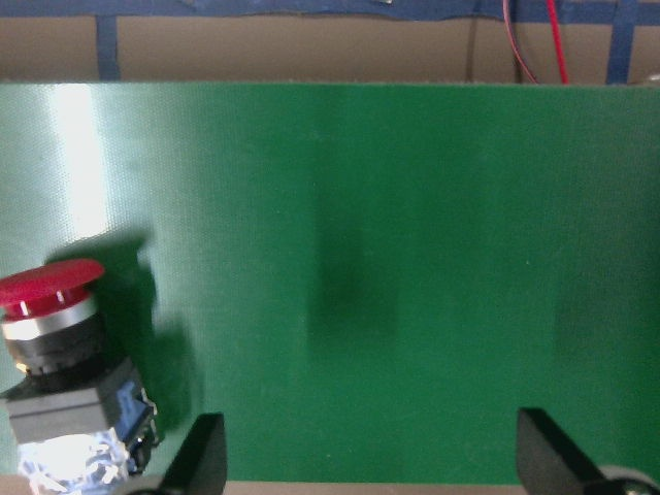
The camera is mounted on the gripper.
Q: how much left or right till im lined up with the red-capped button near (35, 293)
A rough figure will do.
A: left: 11 cm
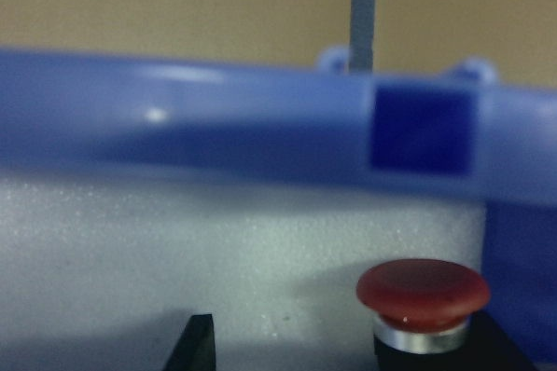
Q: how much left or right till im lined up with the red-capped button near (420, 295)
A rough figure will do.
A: right: 2 cm
